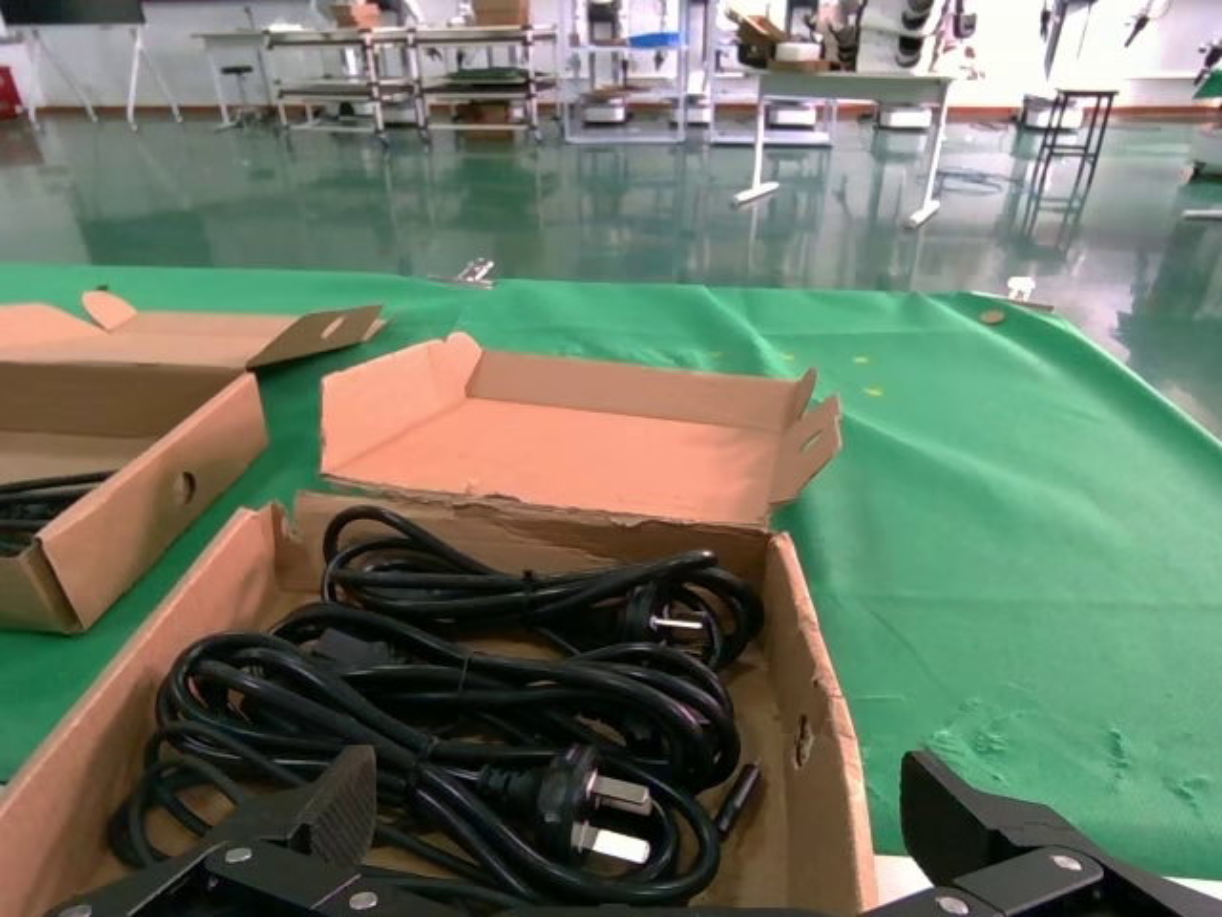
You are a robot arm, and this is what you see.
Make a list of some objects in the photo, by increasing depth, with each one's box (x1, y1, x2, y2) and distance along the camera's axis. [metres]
open cardboard box: [0, 336, 876, 917], 0.229 m
black power cable: [109, 508, 762, 911], 0.230 m
black power cable: [0, 472, 113, 558], 0.389 m
open cardboard box: [0, 292, 380, 632], 0.476 m
open cardboard box: [323, 332, 840, 525], 0.499 m
white folding table: [733, 71, 955, 227], 3.159 m
white folding table: [195, 29, 281, 130], 5.227 m
white folding table: [21, 23, 183, 130], 5.483 m

